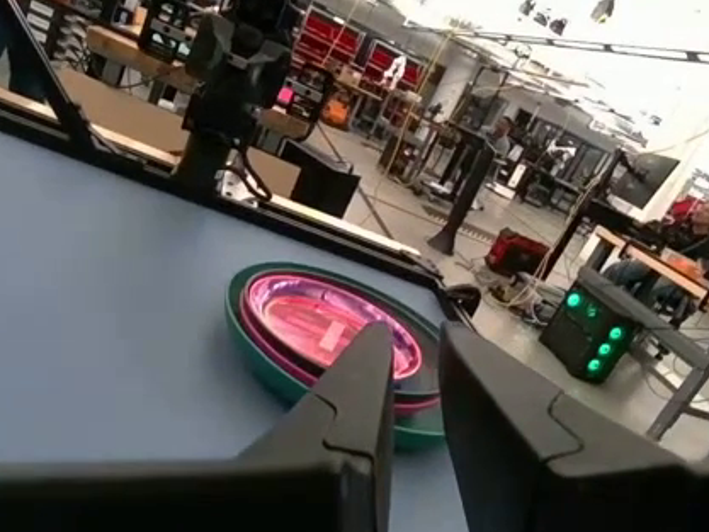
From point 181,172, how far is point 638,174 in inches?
161.71

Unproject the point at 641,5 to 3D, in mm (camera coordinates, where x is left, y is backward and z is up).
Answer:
(-2399, -4592, 2171)

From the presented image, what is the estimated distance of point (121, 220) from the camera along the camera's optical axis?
57.3 cm

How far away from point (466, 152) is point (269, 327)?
488.7 centimetres

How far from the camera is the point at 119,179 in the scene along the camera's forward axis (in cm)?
67.7

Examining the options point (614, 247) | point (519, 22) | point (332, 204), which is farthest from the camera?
point (519, 22)

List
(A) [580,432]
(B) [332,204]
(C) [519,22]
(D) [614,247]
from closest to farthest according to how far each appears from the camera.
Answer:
1. (A) [580,432]
2. (B) [332,204]
3. (D) [614,247]
4. (C) [519,22]

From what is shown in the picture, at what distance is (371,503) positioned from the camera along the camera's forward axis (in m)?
0.062

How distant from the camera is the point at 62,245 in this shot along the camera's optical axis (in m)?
0.474

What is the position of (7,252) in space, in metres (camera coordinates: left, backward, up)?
(0.270, -0.429, 0.011)

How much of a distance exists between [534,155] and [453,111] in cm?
89.5

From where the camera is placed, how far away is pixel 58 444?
28.8 centimetres

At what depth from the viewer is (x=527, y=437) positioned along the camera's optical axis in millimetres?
64

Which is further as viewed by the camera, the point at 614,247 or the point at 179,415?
the point at 614,247

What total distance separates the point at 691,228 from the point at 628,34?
2.204 meters

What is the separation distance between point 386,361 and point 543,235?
5001 mm

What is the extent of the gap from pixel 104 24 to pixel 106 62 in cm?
14.0

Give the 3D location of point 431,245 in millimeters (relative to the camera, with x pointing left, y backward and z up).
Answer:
(-580, -4224, 155)

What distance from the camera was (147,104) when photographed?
72.94 inches

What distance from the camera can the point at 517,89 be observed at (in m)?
5.215

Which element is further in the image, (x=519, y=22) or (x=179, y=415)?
(x=519, y=22)

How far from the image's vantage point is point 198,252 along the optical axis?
1.895ft

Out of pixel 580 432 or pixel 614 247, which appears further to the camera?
pixel 614 247
